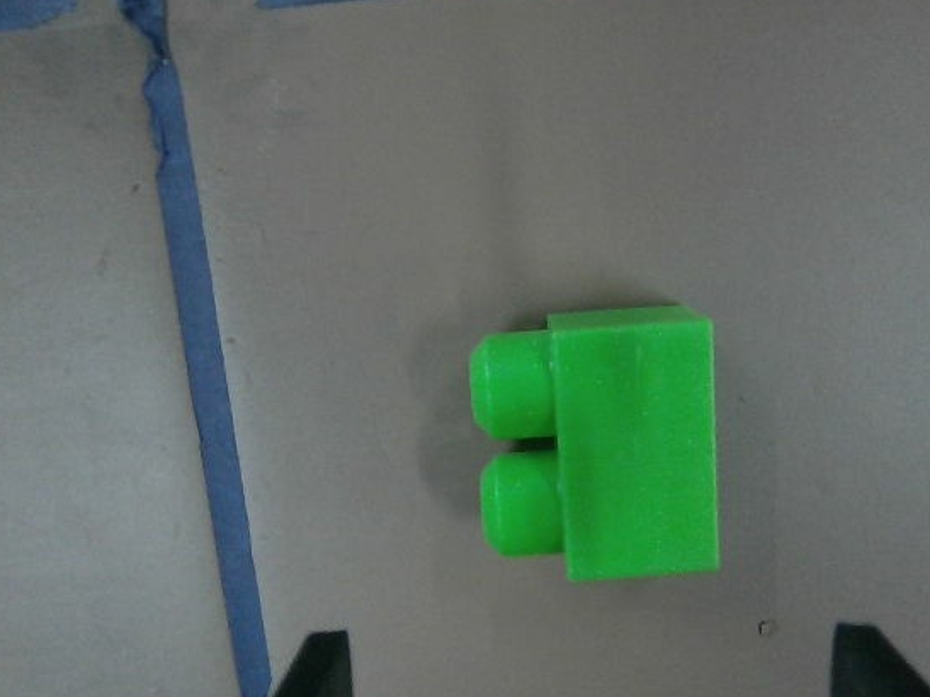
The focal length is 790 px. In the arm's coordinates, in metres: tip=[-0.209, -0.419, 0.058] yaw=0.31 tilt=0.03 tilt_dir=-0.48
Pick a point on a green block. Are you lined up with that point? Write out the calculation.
Green block: at (611, 383)
Spot straight below the gripper: (575, 583)
Error right in the image ≈ 0.008 m
Error up in the image ≈ 0.049 m
Image right, in the arm's axes = (cos(yaw), sin(yaw)) = (cos(0.31), sin(0.31)) = (0.952, 0.305)
Image up, in the arm's axes = (-sin(yaw), cos(yaw)) = (-0.305, 0.952)
Move = error right × image right + error up × image up = 0.008 × (0.952, 0.305) + 0.049 × (-0.305, 0.952) = (-0.007, 0.049) m
New position = tip + move = (-0.209, -0.419) + (-0.007, 0.049) = (-0.216, -0.370) m
Distance to move = √((-0.007)² + 0.049²) = 0.049 m
Lined up (within 0.02 m)? 0.049 ≥ 0.02, so no
